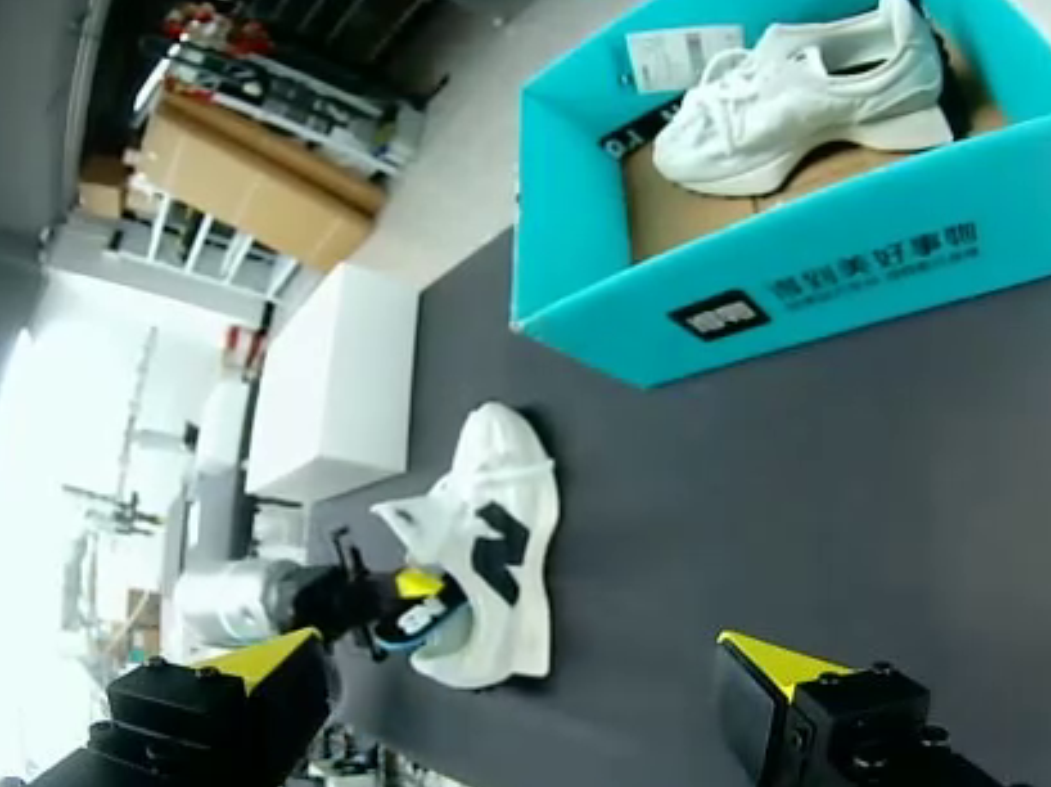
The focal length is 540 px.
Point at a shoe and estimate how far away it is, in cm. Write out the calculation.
Position in the image: (486, 518)
Edge pixels: (455, 447), (501, 679)
Size in the image = √((501 − 455)² + (679 − 447)²) = 237 px
Physical size ≈ 23.6 cm
Distance from the camera = focal length × physical size / size in the image = 540 × 23.6 / 237 = 53.8 cm
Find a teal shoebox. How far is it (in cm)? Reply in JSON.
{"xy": [910, 214], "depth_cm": 21.2}
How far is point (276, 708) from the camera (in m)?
0.082
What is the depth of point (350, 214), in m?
3.214
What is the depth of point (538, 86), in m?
0.447
